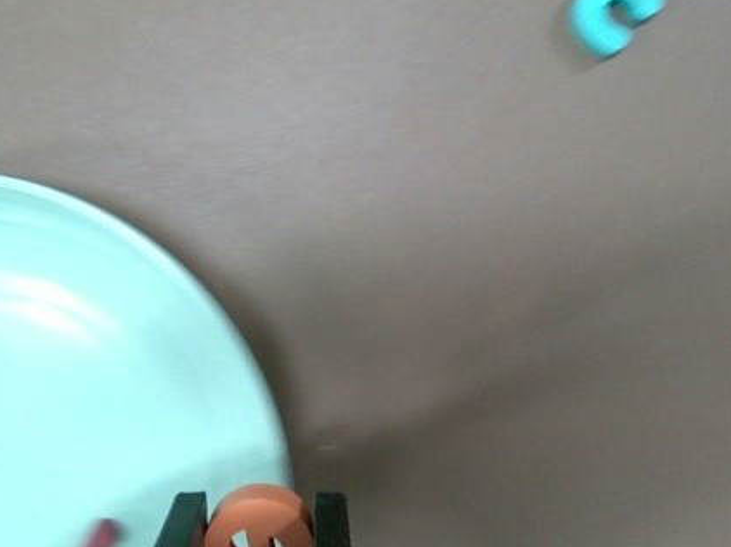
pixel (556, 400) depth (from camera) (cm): 22.3
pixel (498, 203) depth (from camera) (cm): 21.8
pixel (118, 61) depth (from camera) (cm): 20.6
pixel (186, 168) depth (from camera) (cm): 21.0
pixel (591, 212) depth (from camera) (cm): 22.0
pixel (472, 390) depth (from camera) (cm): 22.1
